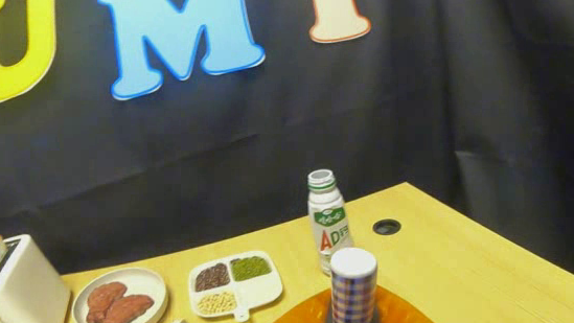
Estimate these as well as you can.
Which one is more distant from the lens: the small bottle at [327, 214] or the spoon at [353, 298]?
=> The small bottle
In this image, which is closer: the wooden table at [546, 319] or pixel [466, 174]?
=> The wooden table at [546, 319]
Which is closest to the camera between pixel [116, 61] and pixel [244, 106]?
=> Pixel [116, 61]
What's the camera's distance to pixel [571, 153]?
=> 58.4 centimeters
